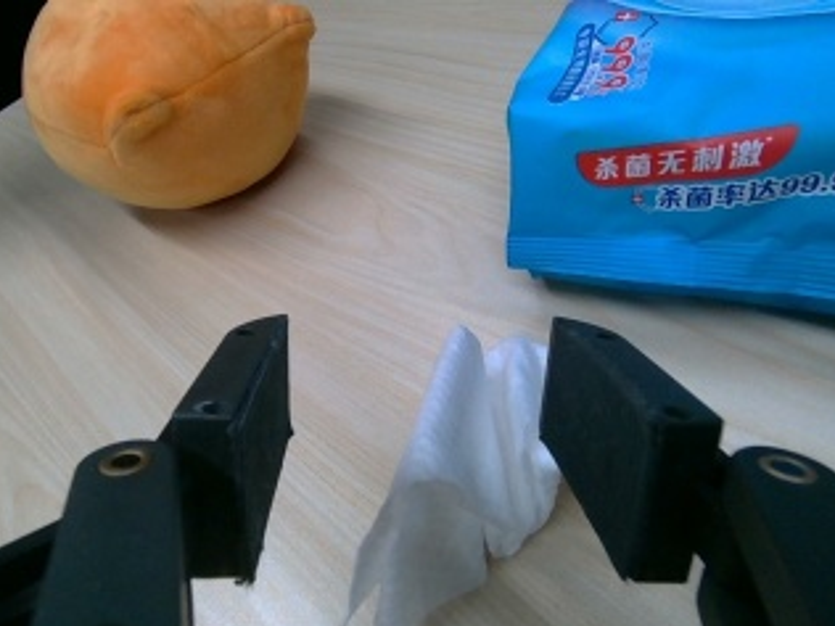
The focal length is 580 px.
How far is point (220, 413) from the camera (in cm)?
7.1
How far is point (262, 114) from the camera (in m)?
0.26
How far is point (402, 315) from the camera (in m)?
0.21
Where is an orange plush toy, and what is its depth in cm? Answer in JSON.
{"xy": [165, 80], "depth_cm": 23.2}
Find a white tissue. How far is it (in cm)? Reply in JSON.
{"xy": [471, 492], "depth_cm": 13.8}
